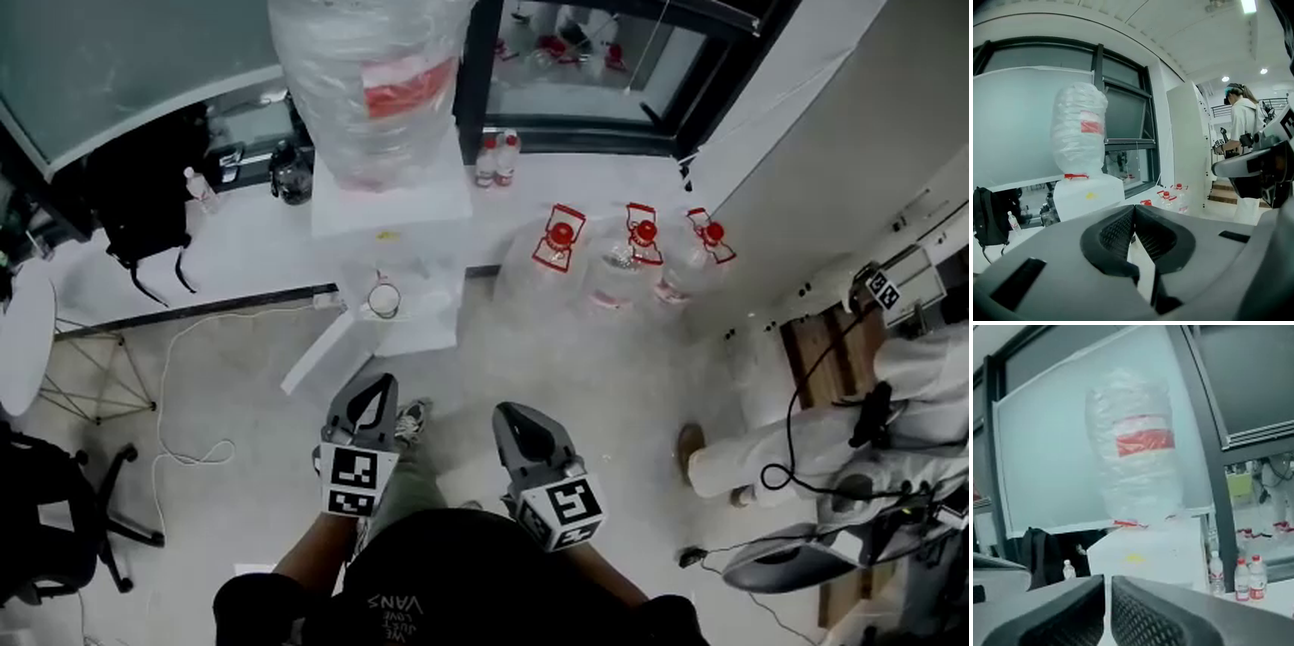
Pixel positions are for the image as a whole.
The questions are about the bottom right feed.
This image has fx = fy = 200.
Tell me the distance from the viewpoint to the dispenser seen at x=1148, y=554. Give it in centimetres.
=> 49 cm
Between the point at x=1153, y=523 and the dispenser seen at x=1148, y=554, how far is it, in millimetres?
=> 92 mm
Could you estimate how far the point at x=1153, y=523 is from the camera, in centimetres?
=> 55 cm
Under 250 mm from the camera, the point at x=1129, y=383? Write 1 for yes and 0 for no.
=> 0
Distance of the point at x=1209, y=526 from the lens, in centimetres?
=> 108 cm
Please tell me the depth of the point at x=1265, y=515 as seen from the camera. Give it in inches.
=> 46 in
